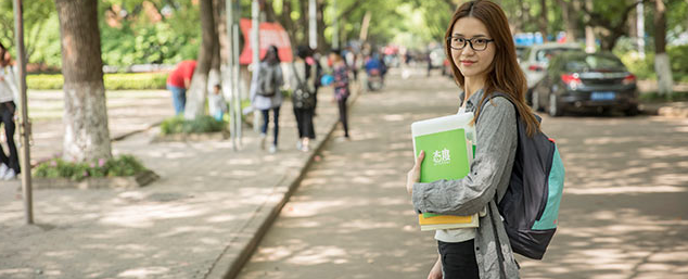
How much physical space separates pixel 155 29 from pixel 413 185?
48.6 m

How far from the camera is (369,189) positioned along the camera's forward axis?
10008 mm

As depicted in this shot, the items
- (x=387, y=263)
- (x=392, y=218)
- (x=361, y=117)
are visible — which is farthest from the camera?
(x=361, y=117)

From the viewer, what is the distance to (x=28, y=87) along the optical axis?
40781mm

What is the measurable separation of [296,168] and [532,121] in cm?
863

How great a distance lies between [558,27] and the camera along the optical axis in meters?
61.3

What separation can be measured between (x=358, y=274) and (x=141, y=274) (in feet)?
4.91

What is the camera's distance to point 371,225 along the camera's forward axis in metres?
7.80

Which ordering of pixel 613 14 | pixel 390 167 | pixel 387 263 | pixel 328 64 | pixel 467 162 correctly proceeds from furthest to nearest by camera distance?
1. pixel 328 64
2. pixel 613 14
3. pixel 390 167
4. pixel 387 263
5. pixel 467 162

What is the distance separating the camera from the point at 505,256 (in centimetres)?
279

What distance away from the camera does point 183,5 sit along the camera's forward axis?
41875mm

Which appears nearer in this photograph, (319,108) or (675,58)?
(319,108)

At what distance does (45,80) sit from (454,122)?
4100 centimetres

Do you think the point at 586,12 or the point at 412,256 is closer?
the point at 412,256

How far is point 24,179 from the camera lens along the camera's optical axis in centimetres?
725

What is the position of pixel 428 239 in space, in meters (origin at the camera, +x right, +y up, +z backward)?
(0.70, -0.84, -7.10)

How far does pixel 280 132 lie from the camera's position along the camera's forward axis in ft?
55.5

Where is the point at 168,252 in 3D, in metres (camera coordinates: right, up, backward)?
(-1.31, -0.84, -6.33)

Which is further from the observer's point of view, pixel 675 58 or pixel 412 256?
pixel 675 58

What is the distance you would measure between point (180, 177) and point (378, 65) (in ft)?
80.4

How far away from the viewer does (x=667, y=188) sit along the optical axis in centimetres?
941

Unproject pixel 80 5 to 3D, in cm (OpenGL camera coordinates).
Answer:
(-298, 151, -960)

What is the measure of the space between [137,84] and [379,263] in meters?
36.3
